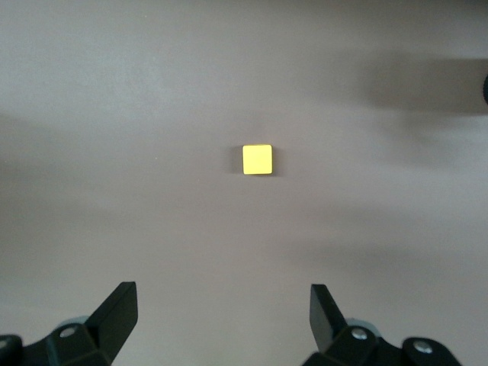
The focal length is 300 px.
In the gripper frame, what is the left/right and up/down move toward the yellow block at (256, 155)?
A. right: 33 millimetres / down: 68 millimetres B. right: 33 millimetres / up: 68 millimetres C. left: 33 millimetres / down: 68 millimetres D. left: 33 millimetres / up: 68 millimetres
B
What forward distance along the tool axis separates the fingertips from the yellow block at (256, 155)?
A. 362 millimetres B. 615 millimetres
A
